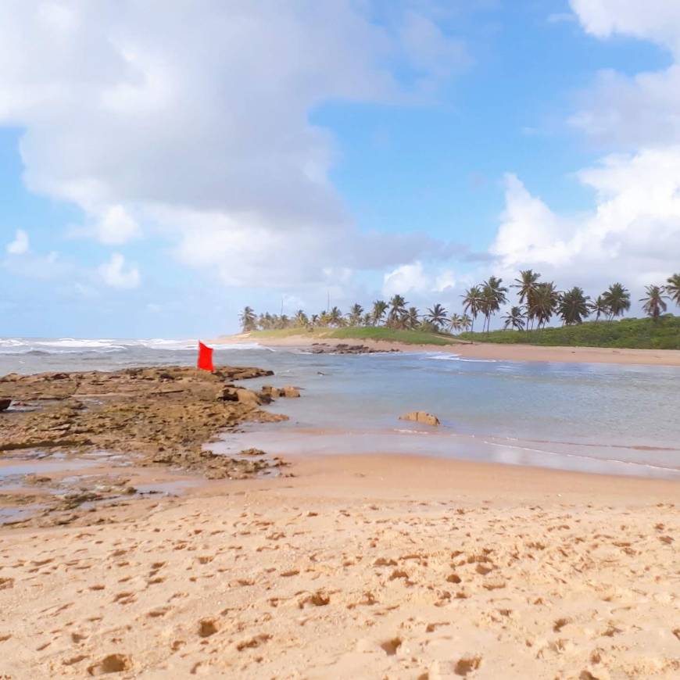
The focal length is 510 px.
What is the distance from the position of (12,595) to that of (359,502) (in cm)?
422

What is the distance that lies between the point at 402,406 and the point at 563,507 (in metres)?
10.8

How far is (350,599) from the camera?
3672mm

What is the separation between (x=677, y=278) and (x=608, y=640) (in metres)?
82.0

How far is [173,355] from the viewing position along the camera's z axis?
50.7 metres

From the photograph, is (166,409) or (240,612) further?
(166,409)

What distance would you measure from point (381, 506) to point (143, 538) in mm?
3033

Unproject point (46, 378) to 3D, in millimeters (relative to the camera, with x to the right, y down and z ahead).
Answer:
(-13032, 1718, 22703)

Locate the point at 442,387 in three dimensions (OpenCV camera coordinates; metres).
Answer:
(4.81, 2.23, 24.09)

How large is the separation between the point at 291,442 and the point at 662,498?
23.2ft

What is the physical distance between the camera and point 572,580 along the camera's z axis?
4016 millimetres

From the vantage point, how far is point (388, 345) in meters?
65.8

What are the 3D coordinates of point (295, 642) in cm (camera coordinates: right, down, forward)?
(-28, 185, 313)

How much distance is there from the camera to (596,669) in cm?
274

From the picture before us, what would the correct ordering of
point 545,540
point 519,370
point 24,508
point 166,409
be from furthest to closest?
point 519,370, point 166,409, point 24,508, point 545,540

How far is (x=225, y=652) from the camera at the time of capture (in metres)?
3.04

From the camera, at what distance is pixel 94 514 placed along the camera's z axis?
648 centimetres

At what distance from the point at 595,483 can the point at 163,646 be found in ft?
25.4

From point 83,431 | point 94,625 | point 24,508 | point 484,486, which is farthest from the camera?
point 83,431

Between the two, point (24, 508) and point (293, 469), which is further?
point (293, 469)

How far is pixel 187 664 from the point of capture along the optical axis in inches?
116

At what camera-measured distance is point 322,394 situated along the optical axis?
2105cm

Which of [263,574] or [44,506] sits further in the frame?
[44,506]
